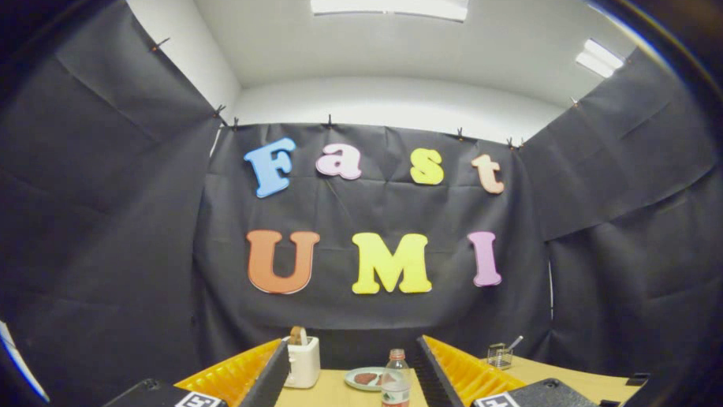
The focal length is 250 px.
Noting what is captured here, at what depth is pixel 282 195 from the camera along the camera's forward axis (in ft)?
3.874

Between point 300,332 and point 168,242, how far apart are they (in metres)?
0.713

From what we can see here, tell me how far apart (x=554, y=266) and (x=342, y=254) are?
1.156 meters

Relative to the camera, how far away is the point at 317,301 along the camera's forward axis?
952mm

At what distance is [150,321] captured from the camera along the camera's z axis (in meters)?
0.614

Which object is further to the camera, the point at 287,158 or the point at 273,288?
the point at 287,158

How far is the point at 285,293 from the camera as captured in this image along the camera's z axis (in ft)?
3.131

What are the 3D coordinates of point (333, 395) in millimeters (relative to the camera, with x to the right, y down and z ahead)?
(-79, 643, 534)

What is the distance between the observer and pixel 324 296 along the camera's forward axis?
96.7 centimetres

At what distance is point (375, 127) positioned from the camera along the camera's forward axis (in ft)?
4.745

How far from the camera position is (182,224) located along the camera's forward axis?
3.091 ft

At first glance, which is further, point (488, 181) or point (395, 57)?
point (395, 57)

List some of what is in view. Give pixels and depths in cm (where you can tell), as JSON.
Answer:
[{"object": "small glass holder", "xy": [500, 356]}, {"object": "white cup", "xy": [303, 362], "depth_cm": 59.0}, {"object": "bottle", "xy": [395, 390], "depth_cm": 36.5}, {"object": "small plate", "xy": [362, 378], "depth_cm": 65.6}]

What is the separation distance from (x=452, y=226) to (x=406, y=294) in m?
0.443

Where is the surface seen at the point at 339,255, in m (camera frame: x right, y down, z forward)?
(-0.094, 0.252, 1.063)

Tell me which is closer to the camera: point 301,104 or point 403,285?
point 403,285

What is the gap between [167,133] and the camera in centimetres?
89.8

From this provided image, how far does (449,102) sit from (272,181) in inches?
72.13
